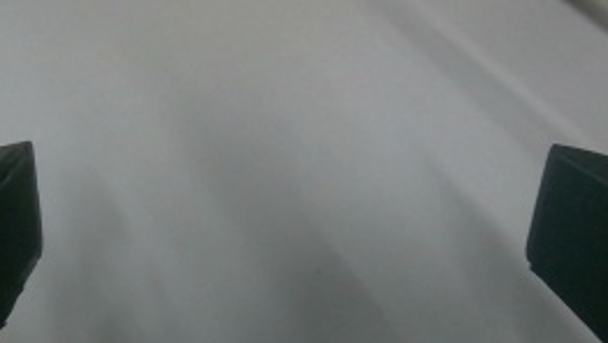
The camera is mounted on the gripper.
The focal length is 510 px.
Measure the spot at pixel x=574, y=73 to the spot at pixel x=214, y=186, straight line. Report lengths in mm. 129
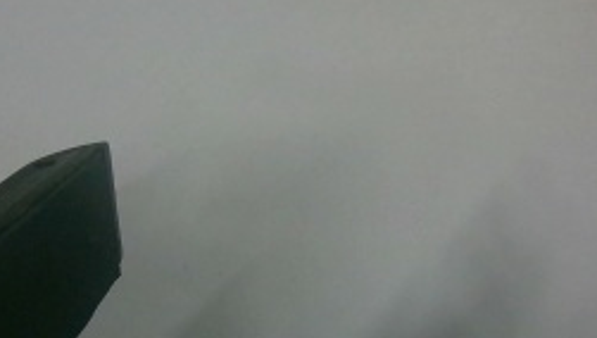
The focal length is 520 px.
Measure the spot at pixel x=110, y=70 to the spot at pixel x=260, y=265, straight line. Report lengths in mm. 76
